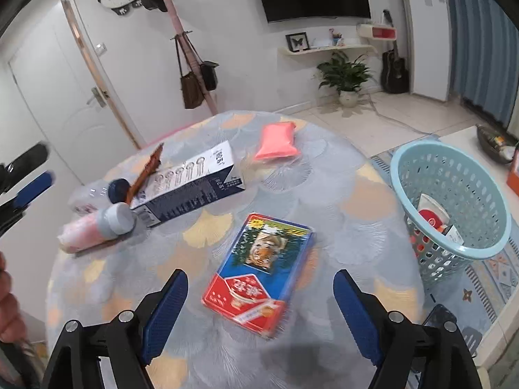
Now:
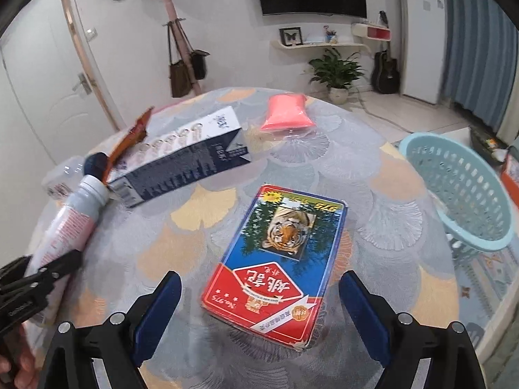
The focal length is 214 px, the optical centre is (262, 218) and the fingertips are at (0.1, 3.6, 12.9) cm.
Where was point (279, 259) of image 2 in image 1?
[256, 272]
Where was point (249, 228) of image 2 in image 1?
[238, 248]
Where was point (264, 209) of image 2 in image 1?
[250, 233]
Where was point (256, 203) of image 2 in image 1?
[245, 228]
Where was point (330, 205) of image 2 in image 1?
[299, 231]
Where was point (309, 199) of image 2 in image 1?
[283, 226]
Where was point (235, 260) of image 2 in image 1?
[226, 272]
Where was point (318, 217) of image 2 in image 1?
[289, 240]
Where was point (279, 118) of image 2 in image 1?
[269, 149]
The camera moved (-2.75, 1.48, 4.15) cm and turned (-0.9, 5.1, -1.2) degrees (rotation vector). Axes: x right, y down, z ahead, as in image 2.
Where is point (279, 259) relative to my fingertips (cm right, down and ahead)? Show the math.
In image 1: (256, 272)
Lens distortion: small
Without the rotation = (256, 272) rotated by (0.9, -5.1, 1.2) degrees = (236, 268)
Parallax in x = 236 − 279 = -43 px
Pixels from centre = 236 − 262 = -26 px
Depth = (focal length × move right − pixels from centre × move ahead) ÷ parallax = (214 × (-2.75) − (-26) × 4.15) ÷ (-43) = (-588.5 − (-107.9)) ÷ (-43) = -480.6 ÷ (-43) = 11.2 cm
Right of the camera = (x − centre x) × depth ÷ focal length = (279 − 262) × 11.2 ÷ 214 = 0.9 cm
Down from the camera = (y − centre y) × depth ÷ focal length = (259 − 218) × 11.2 ÷ 214 = 2.1 cm
From the fingertips = (right, down, depth) − fingertips = (0.9, 2.1, 11.2) − (0.1, 3.6, 12.9) = (0.8, -1.5, -1.7) cm
If I closed now, would that point be between the fingertips? no
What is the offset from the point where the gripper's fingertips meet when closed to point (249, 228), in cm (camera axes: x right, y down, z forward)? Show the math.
In image 1: (238, 248)
Lens distortion: small
Without the rotation = (238, 248) rotated by (0.9, -5.1, 1.2) degrees = (218, 244)
Parallax in x = 218 − 249 = -31 px
Pixels from centre = 218 − 262 = -44 px
Depth = (focal length × move right − pixels from centre × move ahead) ÷ parallax = (214 × (-2.75) − (-44) × 4.15) ÷ (-31) = (-588.5 − (-182.6)) ÷ (-31) = -405.9 ÷ (-31) = 13.1 cm
Right of the camera = (x − centre x) × depth ÷ focal length = (249 − 262) × 13.1 ÷ 214 = -0.8 cm
Down from the camera = (y − centre y) × depth ÷ focal length = (228 − 218) × 13.1 ÷ 214 = 0.6 cm
From the fingertips = (right, down, depth) − fingertips = (-0.8, 0.6, 13.1) − (0.1, 3.6, 12.9) = (-0.9, -3.0, 0.2) cm
If I closed now, would that point be between the fingertips? no
